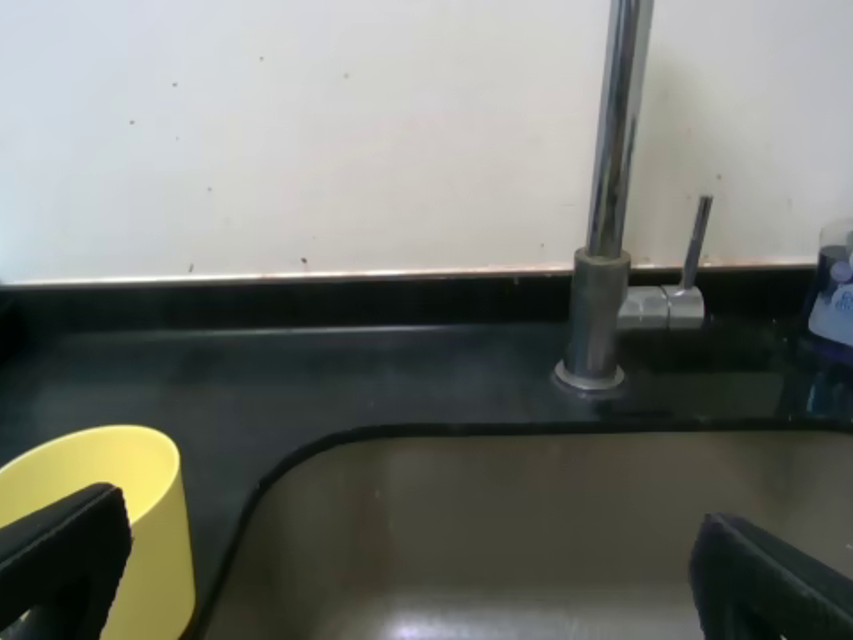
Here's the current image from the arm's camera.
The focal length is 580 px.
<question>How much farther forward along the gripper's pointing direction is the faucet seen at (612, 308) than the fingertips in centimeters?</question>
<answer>27.9 cm</answer>
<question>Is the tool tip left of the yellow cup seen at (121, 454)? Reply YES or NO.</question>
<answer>NO</answer>
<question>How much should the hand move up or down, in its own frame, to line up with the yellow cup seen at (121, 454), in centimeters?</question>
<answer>down 9.7 cm</answer>
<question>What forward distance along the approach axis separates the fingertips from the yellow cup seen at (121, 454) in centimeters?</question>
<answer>12.9 cm</answer>
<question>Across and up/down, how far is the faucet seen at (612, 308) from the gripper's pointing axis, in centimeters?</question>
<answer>right 12.9 cm, down 9.7 cm</answer>
